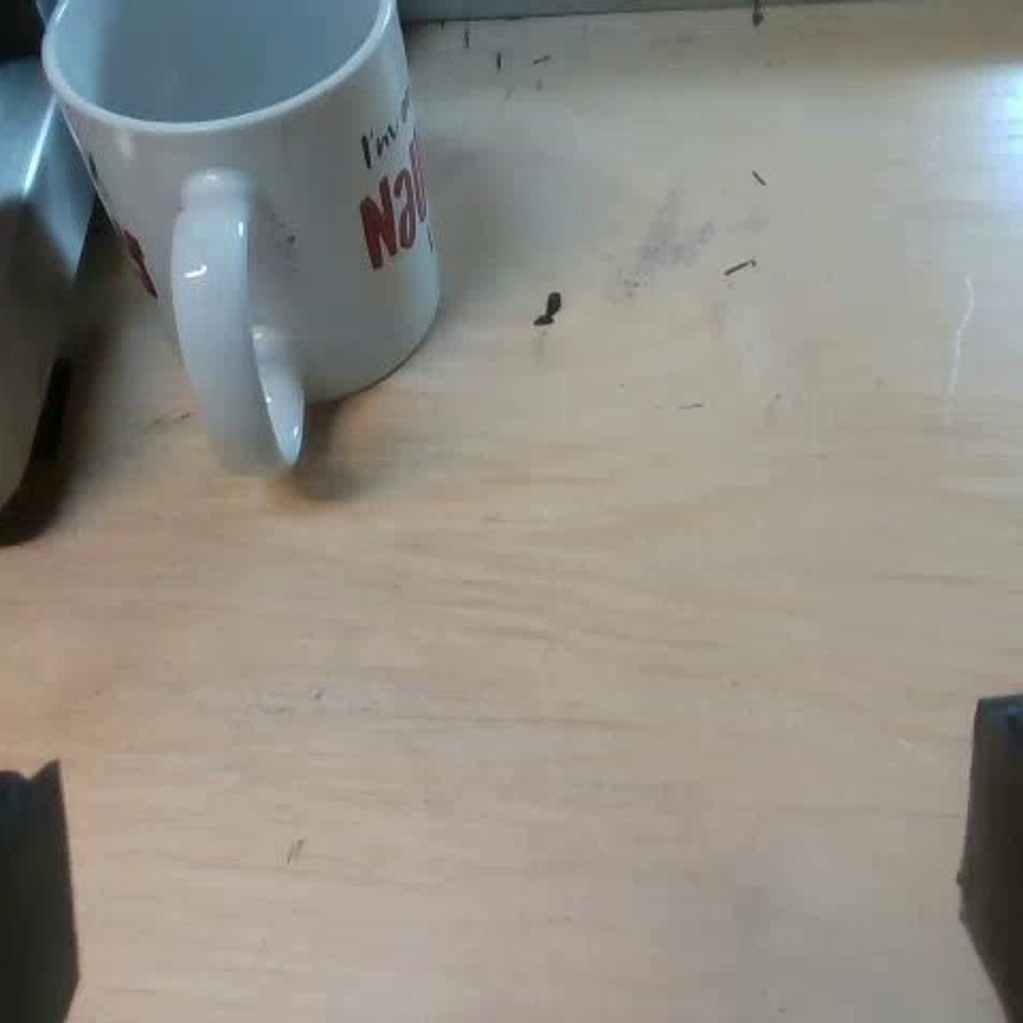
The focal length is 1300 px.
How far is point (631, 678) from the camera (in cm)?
30.3
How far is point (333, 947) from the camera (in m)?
0.275
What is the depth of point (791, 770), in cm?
28.7
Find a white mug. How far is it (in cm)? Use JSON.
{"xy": [261, 180], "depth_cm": 28.8}
